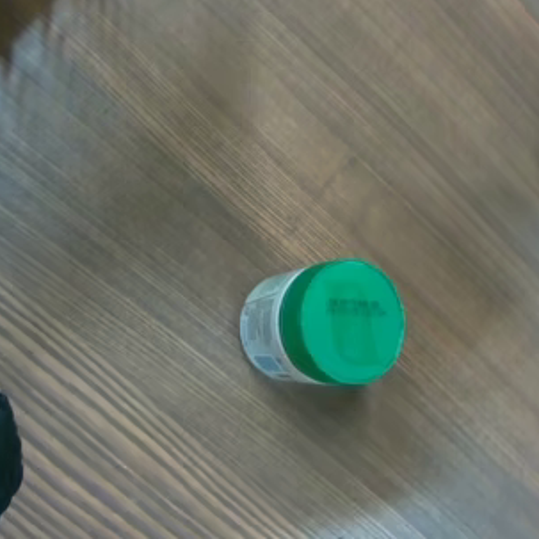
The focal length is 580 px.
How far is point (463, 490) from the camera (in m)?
0.418
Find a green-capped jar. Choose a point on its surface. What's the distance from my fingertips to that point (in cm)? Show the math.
Where the fingertips would meet: at (293, 423), depth ≈ 9.5 cm
Green-capped jar: at (322, 313), depth ≈ 29.7 cm
Ahead = object depth - fingertip depth = 29.7 - 9.5 = 20.2 cm
Right of the fingertips ≈ 1.3 cm
Down from the fingertips ≈ 1.5 cm
Total distance = √(ahead² + right² + down²) = √(20.2² + 1.3² + 1.5²) = 20.3 cm
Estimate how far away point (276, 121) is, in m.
0.409
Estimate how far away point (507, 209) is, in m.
0.502
